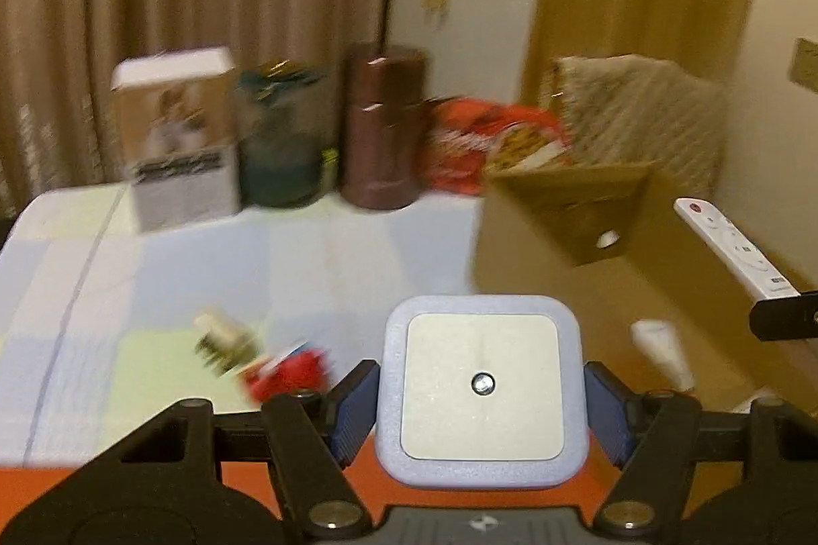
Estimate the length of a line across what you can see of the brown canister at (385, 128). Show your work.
Actual span: about 10.2 cm
Edge pixels: (344, 126), (427, 130)
Span in the image = sqrt((427 - 344)^2 + (130 - 126)^2) = 83 px
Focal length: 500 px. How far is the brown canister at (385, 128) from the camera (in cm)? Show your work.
Distance = focal length * actual span / span in the image = 500 * 10.2 / 83 = 61.4 cm
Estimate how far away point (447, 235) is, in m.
0.595
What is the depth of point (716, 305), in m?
0.481
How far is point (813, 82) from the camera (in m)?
0.756
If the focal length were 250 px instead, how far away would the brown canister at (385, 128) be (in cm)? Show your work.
Distance = focal length * actual span / span in the image = 250 * 10.2 / 83 = 30.7 cm
